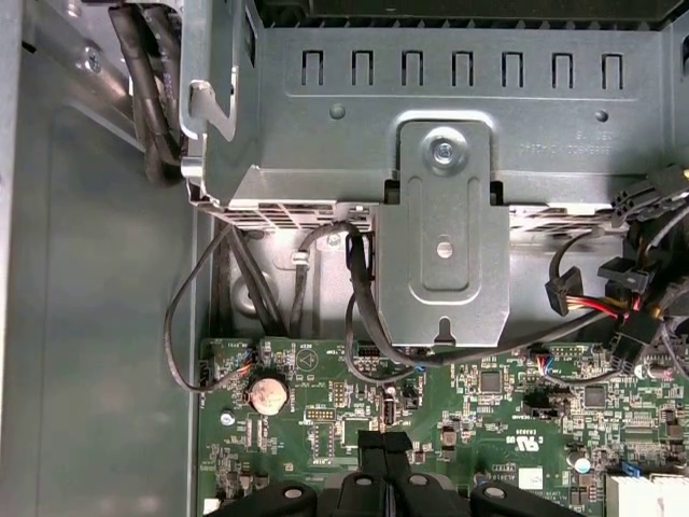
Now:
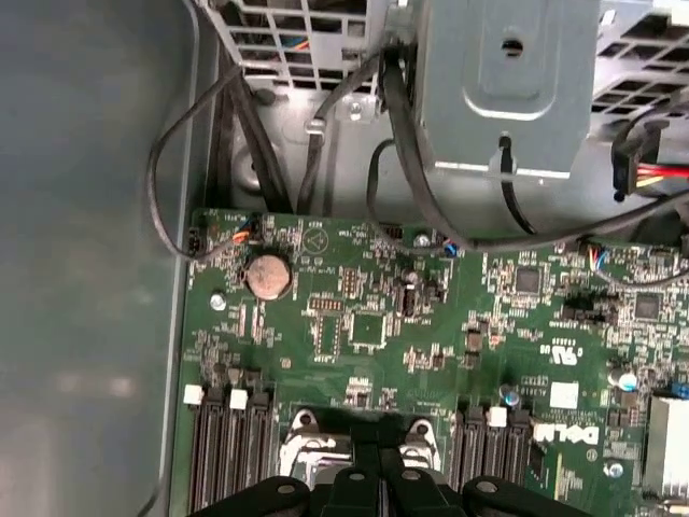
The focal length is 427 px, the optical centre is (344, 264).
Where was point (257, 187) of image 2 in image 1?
[254, 312]
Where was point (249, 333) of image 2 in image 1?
[255, 443]
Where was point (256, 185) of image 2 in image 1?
[253, 310]
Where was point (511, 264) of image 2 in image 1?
[475, 368]
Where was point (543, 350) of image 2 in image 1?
[508, 440]
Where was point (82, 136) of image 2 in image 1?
[116, 338]
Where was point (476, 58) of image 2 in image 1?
[417, 261]
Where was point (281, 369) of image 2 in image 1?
[285, 473]
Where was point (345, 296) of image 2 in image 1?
[335, 406]
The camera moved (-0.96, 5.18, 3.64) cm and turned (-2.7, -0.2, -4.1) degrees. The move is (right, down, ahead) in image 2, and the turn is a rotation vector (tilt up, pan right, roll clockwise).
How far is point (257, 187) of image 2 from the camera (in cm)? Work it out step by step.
Same point in image 1: (254, 312)
Lens distortion: small
With the camera's turn undone = (254, 312) rotated by (2.7, 0.2, 4.1) degrees = (253, 285)
Parallax in y = 285 - 187 = 98 px
Pixels from centre = 285 - 264 = 21 px
Depth = (focal length * move down - pixels from centre * move ahead) / parallax = (427 * 5.18 - 21 * 3.64) / 98 = (2211.86 - 76.44) / 98 = 2135.42 / 98 = 21.8 cm
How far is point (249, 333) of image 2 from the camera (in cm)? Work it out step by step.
Same point in image 1: (255, 443)
Lens distortion: small
With the camera's turn undone = (255, 443) rotated by (2.7, 0.2, 4.1) degrees = (247, 413)
Parallax in y = 413 - 333 = 80 px
Pixels from centre = 413 - 264 = 149 px
Depth = (focal length * move down - pixels from centre * move ahead) / parallax = (427 * 5.18 - 149 * 3.64) / 80 = (2211.86 - 542.36) / 80 = 1669.5 / 80 = 20.9 cm
